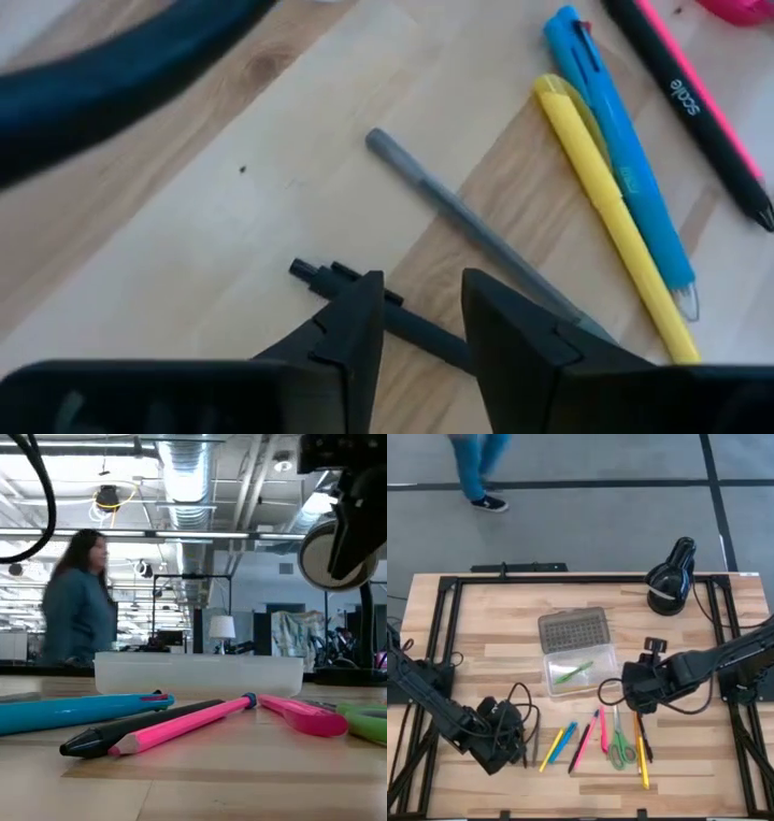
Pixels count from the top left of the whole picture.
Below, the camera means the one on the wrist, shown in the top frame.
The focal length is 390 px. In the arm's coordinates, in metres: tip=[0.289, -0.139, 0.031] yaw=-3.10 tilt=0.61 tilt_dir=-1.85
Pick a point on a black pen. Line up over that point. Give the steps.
Black pen: pixel (399, 316)
Going straight down, the gripper lands at: (394, 295)
Error right in the picture ≈ 0.002 m
Error up in the picture ≈ -0.007 m
Picture right, in the arm's axes = (cos(yaw), sin(yaw)) = (cos(-3.10), sin(-3.10)) = (-0.999, -0.042)
Picture up, in the arm's axes = (-sin(yaw), cos(yaw)) = (0.042, -0.999)
Move = error right * picture right + error up * picture up = 0.002 * (-0.999, -0.042) + (-0.007) * (0.042, -0.999) = (-0.002, 0.007) m
Goal = tip + move = (0.289, -0.139) + (-0.002, 0.007) = (0.287, -0.132) m
Distance to move = sqrt((-0.002)^2 + 0.007^2) = 0.007 m
Lined up before the move (within 0.02 m)? 0.007 < 0.02, so yes
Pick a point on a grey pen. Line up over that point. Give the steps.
Grey pen: pixel (474, 234)
Going straight down, the gripper lands at: (394, 295)
Error right in the picture ≈ 0.033 m
Error up in the picture ≈ 0.025 m
Picture right, in the arm's axes = (cos(yaw), sin(yaw)) = (cos(-3.10), sin(-3.10)) = (-0.999, -0.042)
Picture up, in the arm's axes = (-sin(yaw), cos(yaw)) = (0.042, -0.999)
Move = error right * picture right + error up * picture up = 0.033 * (-0.999, -0.042) + 0.025 * (0.042, -0.999) = (-0.032, -0.026) m
Goal = tip + move = (0.289, -0.139) + (-0.032, -0.026) = (0.257, -0.165) m
Distance to move = sqrt((-0.032)^2 + (-0.026)^2) = 0.041 m
Lined up before the move (within 0.02 m)? 0.041 >= 0.02, so no
